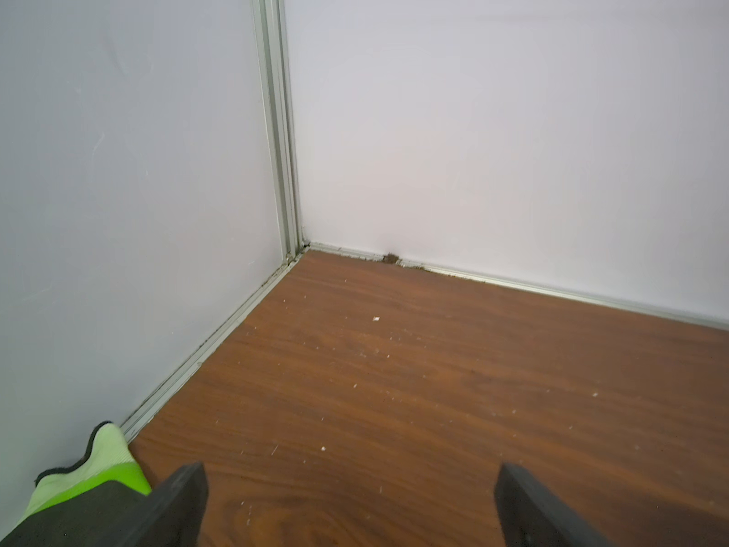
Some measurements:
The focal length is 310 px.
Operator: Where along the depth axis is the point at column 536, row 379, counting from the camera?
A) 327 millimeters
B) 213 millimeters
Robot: A
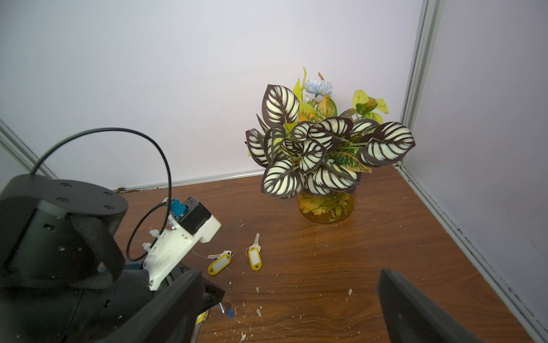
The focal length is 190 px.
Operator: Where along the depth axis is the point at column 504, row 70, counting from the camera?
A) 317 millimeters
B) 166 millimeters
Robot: A
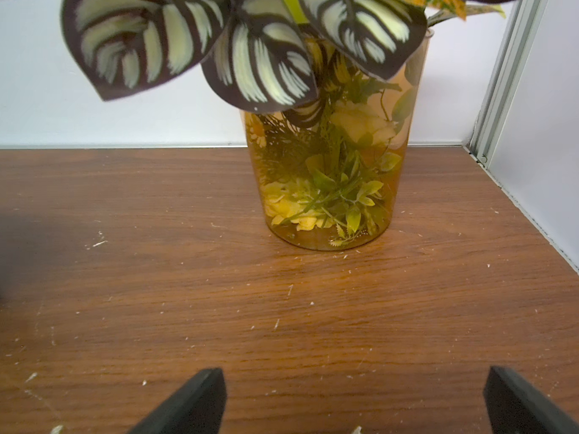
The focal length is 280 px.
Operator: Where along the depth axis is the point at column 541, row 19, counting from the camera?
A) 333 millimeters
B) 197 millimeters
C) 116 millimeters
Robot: A
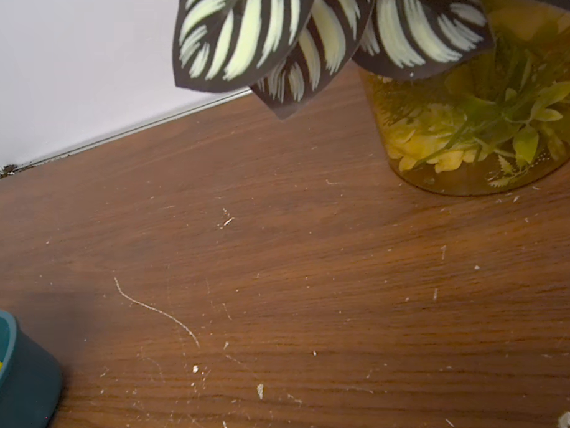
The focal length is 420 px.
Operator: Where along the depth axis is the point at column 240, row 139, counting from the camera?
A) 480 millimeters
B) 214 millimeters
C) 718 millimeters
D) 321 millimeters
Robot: A
